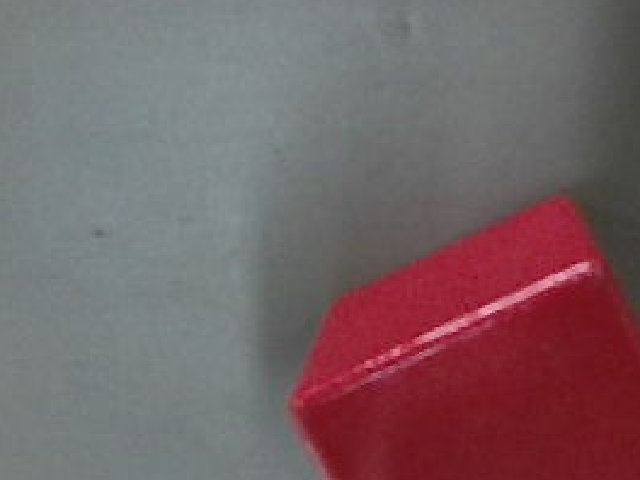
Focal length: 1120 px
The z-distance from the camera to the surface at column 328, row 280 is 20.4 cm.
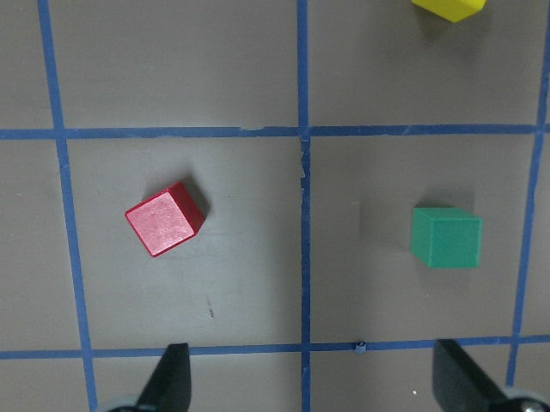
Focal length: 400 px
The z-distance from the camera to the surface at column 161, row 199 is 35.6 cm.
